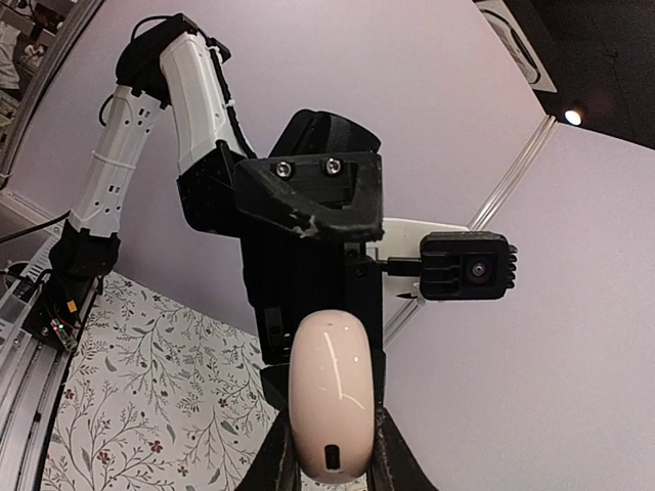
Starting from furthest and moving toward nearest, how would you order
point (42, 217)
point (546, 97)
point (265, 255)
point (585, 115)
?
point (546, 97), point (585, 115), point (42, 217), point (265, 255)

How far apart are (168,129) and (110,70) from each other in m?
0.164

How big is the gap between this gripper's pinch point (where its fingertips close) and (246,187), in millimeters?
88

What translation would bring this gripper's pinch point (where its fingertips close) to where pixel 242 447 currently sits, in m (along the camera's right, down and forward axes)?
(-0.131, 0.253, 0.358)

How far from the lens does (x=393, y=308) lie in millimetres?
957

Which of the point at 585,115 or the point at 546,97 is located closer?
the point at 585,115

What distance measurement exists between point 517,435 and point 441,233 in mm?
635

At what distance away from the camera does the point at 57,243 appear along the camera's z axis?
15.00 inches

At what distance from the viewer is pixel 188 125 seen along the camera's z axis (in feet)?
0.956

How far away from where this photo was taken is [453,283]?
174 millimetres

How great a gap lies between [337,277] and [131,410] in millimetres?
389

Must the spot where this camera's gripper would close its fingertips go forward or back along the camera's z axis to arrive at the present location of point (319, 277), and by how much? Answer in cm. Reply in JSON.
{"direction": "forward", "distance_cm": 8.1}

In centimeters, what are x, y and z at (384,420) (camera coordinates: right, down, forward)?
(1.4, 4.6, 8.2)

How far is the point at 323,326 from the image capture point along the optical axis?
0.083 m

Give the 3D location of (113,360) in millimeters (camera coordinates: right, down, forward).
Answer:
(-313, 170, 421)

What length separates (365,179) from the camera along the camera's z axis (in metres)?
0.127

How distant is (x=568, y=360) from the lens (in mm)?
561

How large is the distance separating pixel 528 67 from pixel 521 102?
1.850 metres

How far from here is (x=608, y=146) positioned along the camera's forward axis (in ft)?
2.210

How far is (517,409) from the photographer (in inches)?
23.34

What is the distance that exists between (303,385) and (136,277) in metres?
0.724

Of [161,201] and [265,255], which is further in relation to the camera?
[161,201]

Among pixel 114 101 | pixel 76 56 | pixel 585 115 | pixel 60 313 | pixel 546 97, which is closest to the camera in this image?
pixel 114 101

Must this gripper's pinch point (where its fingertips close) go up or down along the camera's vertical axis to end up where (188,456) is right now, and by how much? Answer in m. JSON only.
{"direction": "down", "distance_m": 0.227}

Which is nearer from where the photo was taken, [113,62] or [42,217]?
[113,62]

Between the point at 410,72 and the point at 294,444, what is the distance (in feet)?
2.476

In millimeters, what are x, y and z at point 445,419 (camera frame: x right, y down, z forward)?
(269, 405, 702)
